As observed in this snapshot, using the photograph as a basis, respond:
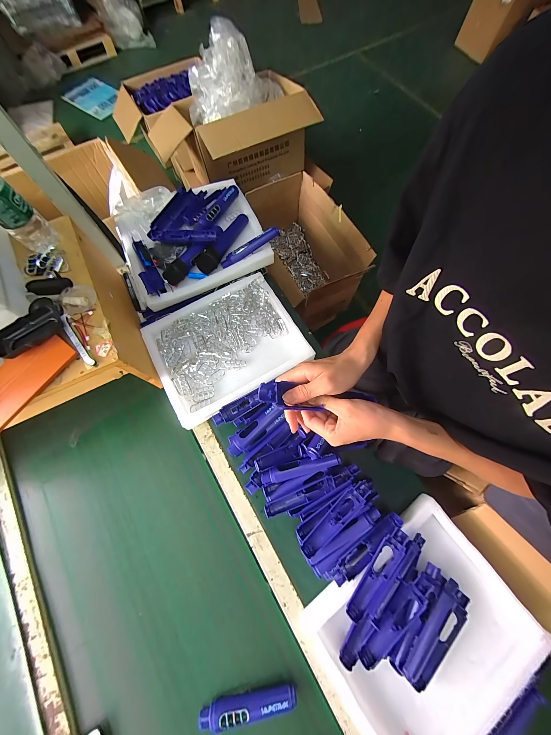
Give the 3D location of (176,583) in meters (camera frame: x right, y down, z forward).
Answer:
(-0.206, 0.452, 0.529)

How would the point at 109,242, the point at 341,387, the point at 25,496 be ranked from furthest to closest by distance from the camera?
the point at 109,242 → the point at 25,496 → the point at 341,387

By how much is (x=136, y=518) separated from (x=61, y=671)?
10.63 inches

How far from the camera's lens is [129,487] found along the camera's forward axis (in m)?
0.58

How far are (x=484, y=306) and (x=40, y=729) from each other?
0.96m

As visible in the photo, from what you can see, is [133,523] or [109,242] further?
[109,242]

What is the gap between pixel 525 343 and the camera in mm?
230

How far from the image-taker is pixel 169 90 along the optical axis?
6.096 feet

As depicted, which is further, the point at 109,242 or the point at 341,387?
the point at 109,242

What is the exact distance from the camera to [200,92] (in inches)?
47.46

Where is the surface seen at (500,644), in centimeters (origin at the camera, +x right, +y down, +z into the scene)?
(41.7, 51.4, 46.9)

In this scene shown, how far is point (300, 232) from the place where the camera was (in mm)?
1252

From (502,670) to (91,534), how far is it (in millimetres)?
844

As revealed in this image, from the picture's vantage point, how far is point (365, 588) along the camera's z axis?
1.555 ft

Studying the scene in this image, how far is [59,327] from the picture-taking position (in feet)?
1.51

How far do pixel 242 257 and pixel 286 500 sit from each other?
59.2cm

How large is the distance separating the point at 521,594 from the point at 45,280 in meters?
1.13

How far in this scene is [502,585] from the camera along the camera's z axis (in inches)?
19.36

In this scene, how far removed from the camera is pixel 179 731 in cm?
45.5

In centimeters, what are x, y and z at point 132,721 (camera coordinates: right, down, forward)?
(-26.1, 64.7, 46.2)

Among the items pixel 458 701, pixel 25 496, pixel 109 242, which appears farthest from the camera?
pixel 109 242

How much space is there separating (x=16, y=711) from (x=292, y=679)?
511 mm

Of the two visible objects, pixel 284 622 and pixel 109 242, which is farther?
pixel 109 242
